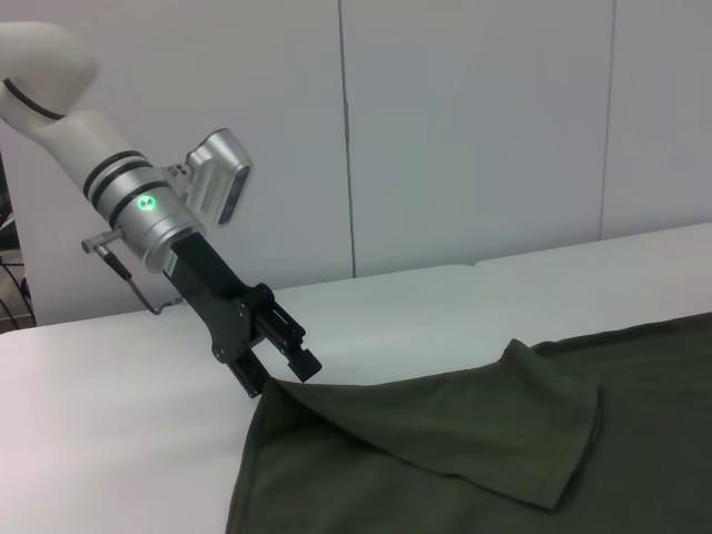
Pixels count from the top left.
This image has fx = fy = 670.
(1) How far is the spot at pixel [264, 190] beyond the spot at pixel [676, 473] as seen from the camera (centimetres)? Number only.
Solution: 42.0
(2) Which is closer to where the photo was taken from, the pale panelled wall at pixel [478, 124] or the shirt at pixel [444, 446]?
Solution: shirt
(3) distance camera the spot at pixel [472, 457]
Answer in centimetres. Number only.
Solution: 47.1
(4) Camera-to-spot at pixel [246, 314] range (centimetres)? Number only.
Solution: 48.0
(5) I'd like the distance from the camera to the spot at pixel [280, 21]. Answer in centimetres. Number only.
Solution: 81.0
